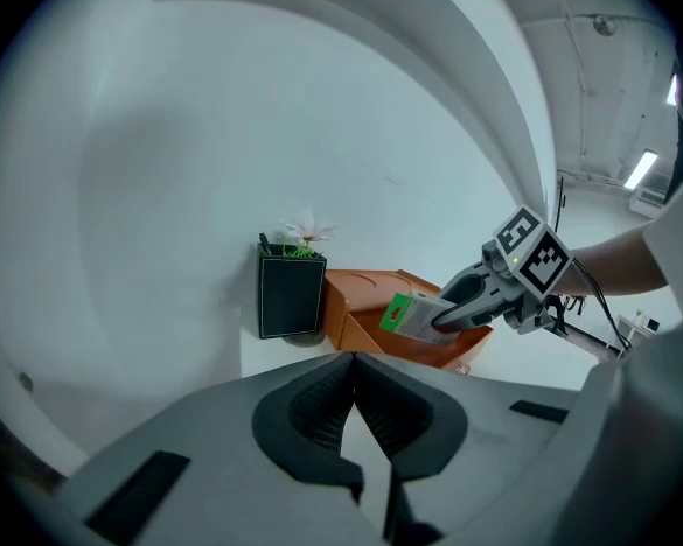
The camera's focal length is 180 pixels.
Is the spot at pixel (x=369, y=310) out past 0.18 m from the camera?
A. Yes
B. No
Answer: A
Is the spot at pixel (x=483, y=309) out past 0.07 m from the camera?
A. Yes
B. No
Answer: A
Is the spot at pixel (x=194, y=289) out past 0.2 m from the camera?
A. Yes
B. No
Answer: A
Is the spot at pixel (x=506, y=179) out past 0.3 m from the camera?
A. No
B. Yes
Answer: B
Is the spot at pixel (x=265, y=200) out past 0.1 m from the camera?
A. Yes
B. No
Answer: A
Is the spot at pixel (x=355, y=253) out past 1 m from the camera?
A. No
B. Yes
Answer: A
